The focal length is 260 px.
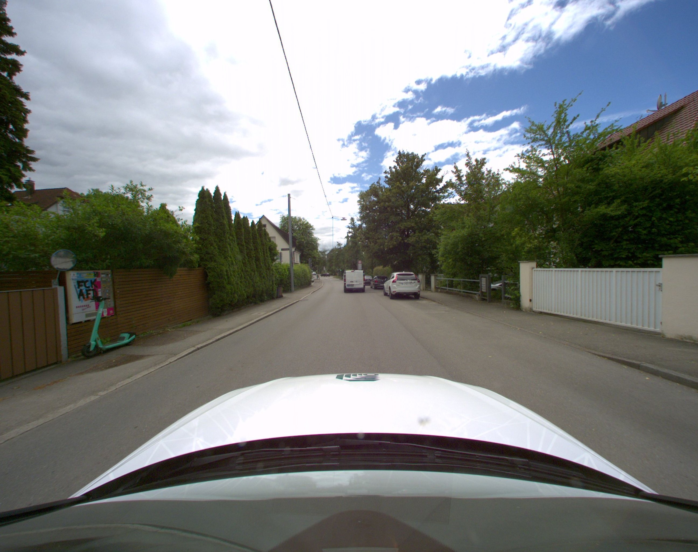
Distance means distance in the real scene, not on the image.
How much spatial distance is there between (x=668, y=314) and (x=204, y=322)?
12.3 metres

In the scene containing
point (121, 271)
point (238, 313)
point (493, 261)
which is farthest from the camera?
point (493, 261)

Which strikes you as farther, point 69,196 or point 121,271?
point 121,271

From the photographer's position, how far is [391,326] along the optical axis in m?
7.66

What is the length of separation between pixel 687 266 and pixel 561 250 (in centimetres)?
547

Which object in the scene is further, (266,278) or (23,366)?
(266,278)

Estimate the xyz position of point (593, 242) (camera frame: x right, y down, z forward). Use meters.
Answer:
(9.65, -1.27, 10.51)

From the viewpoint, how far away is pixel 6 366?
416 cm

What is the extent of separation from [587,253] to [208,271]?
15.0 meters

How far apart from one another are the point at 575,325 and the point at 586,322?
80cm

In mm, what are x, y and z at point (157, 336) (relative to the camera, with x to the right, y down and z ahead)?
(-5245, 1629, 6979)

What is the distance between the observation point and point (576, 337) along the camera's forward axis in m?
5.77

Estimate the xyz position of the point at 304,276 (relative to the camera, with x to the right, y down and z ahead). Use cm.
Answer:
(-605, 23, 3178)

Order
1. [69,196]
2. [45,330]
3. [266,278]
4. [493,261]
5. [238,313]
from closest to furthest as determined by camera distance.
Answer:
1. [45,330]
2. [69,196]
3. [238,313]
4. [493,261]
5. [266,278]

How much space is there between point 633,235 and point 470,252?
18.9 ft

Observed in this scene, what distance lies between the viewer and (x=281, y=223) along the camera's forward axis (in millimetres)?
62019

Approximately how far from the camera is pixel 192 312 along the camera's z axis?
30.1ft

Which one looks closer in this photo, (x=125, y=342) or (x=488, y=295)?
(x=125, y=342)

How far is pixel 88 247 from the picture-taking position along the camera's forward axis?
18.4 ft

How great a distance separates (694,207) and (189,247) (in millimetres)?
16889

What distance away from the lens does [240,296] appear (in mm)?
12108

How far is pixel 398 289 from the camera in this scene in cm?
1563

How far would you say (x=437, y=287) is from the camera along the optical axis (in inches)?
790
